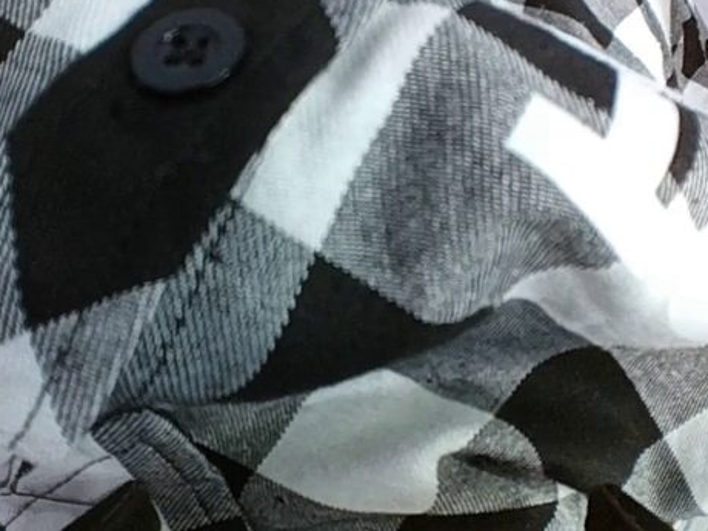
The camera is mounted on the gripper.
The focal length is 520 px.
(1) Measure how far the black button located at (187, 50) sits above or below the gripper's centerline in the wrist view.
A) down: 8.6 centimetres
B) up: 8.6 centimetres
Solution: B
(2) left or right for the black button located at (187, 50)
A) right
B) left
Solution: B
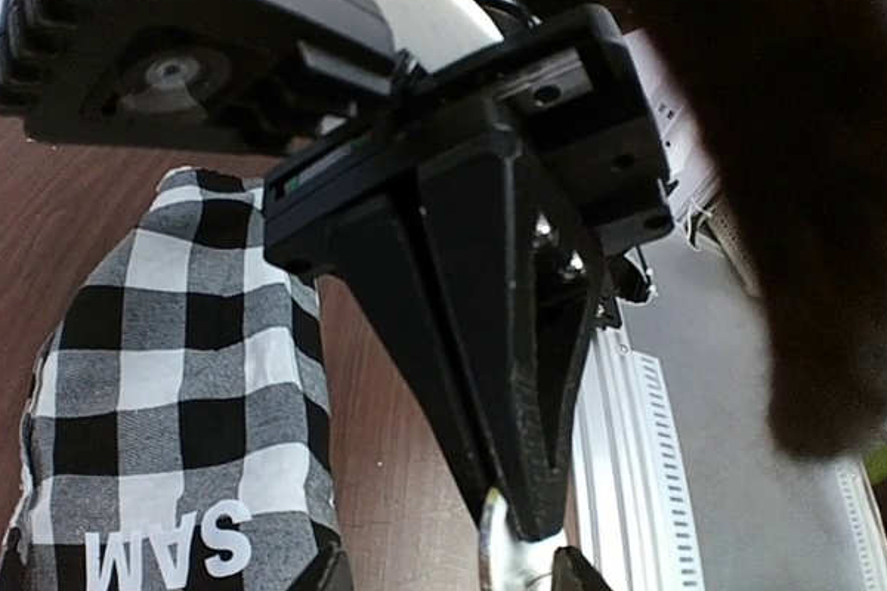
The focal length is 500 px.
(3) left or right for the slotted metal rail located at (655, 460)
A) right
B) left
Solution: A
